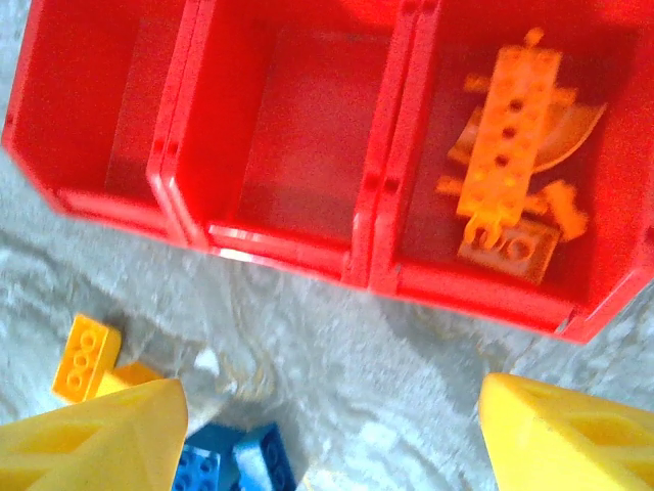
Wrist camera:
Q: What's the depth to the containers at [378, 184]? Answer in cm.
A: 19.3
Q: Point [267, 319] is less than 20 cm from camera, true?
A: no
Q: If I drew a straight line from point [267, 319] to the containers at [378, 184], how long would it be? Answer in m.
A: 0.142
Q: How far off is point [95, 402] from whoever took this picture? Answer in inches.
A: 3.1
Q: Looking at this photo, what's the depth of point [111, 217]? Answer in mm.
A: 282
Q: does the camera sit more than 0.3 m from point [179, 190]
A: no
